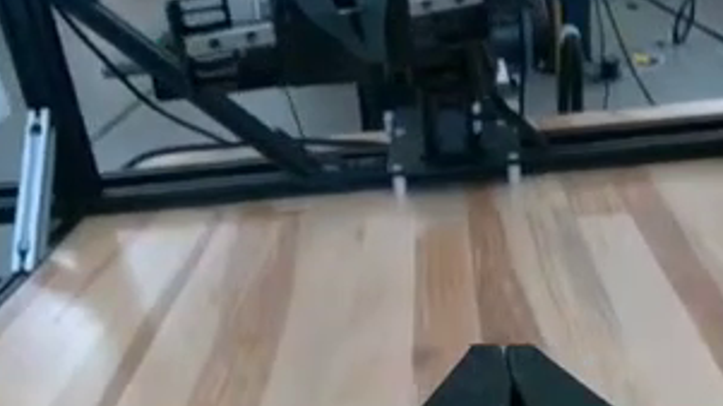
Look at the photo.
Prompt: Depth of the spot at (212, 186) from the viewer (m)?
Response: ~0.767 metres

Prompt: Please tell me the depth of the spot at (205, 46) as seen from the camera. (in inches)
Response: ~17.3 inches

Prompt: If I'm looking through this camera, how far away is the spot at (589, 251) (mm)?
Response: ~576 millimetres

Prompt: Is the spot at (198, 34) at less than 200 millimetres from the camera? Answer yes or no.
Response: No

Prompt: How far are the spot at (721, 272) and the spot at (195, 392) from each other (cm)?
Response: ~35.9 centimetres

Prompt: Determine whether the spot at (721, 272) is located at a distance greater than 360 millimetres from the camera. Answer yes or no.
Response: Yes

